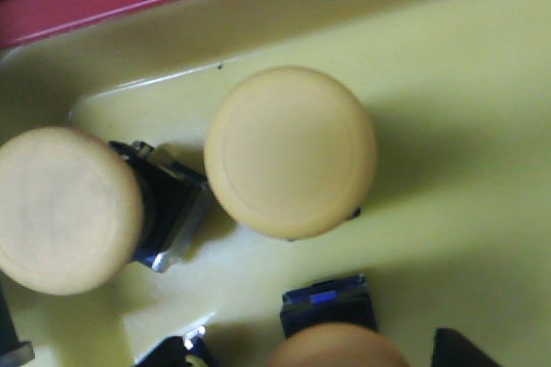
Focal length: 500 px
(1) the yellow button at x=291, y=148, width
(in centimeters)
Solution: ~3.9 centimeters.
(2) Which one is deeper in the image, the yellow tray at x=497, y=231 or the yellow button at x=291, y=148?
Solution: The yellow tray.
